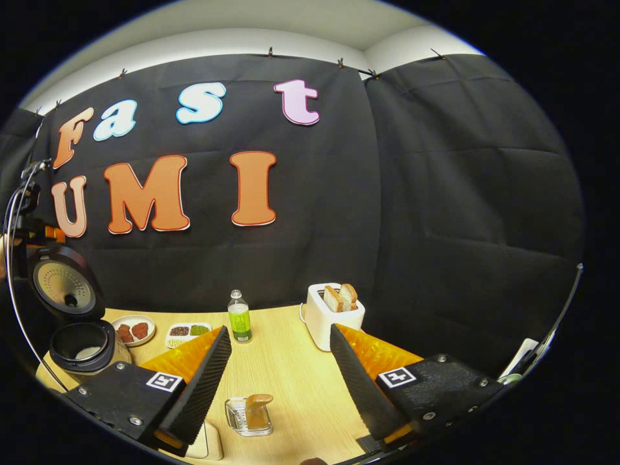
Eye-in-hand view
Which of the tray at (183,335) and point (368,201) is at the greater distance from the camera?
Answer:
point (368,201)
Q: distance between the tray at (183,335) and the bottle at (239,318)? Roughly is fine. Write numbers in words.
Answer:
twenty-four centimetres
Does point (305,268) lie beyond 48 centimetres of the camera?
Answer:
yes
